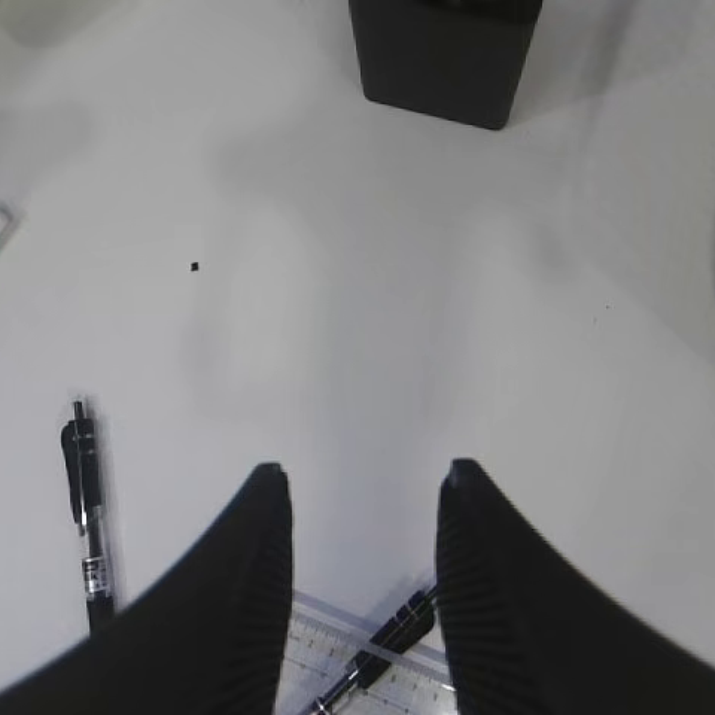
The ruler lies to the gripper's left.
The approach-axis offset between the TCP and the ruler is 15.3 cm.
In the camera picture, the vertical way to aim at the ruler is down.
